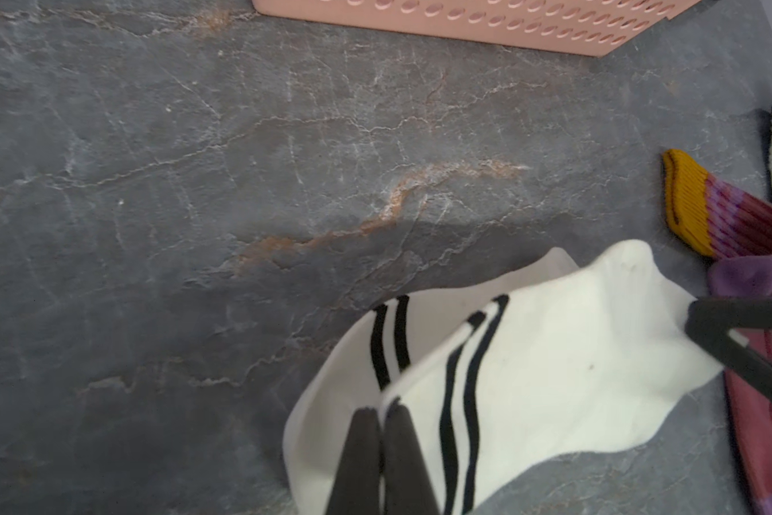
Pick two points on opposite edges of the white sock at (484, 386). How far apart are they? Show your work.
Physical span ≈ 17.6 cm
Endpoints: (287, 470), (692, 299)
Apparent span = √((692 - 287)² + (470 - 299)²) = 440 px
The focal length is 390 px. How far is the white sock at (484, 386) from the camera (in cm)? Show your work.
Depth = focal length · physical span / apparent span = 390 · 17.6 / 440 = 15.6 cm
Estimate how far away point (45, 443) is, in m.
0.114
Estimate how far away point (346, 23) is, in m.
0.198
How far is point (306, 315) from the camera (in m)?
0.156
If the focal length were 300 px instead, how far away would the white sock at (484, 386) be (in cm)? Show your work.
Depth = focal length · physical span / apparent span = 300 · 17.6 / 440 = 12.0 cm
